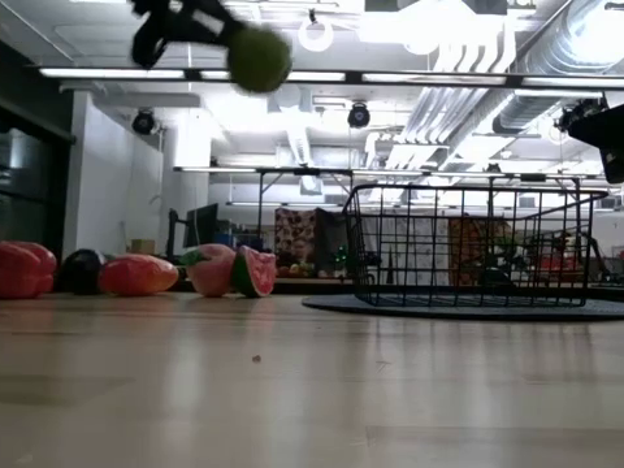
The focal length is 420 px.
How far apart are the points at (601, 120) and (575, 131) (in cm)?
2.3
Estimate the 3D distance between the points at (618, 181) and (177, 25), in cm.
51.3
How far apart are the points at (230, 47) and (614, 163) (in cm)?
45.5
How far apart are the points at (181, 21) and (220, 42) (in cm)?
4.6
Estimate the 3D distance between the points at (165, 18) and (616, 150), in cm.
48.5
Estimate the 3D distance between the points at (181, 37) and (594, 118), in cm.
43.2
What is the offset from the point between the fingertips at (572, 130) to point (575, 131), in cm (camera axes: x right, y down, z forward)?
0.0, 0.2, -0.5
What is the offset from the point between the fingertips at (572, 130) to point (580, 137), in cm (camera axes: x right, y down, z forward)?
0.6, 0.7, -0.3
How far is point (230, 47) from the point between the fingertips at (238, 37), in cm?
1.5
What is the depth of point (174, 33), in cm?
46.5
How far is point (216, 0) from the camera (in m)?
0.46
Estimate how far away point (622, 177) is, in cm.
44.9
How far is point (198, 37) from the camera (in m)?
0.47
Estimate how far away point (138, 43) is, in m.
0.48
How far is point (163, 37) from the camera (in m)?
0.48
